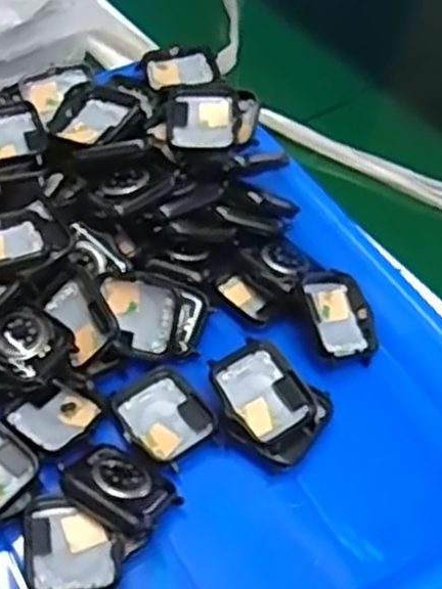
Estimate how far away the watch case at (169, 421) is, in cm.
36.3
